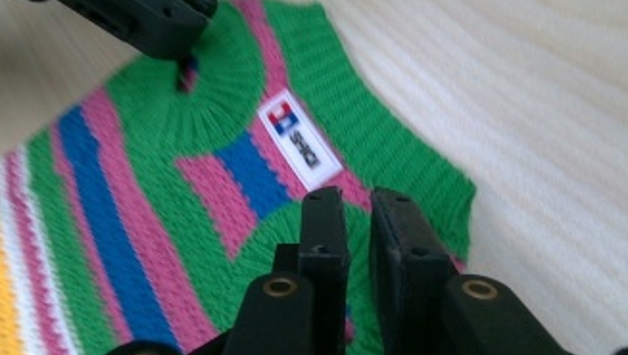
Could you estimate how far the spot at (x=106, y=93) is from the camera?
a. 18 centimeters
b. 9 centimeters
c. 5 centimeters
a
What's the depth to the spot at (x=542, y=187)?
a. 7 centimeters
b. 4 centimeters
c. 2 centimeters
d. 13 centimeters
d
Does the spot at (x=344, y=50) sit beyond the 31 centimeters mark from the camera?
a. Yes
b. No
b
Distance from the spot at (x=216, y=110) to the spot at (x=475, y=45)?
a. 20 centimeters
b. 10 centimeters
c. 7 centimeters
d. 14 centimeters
b
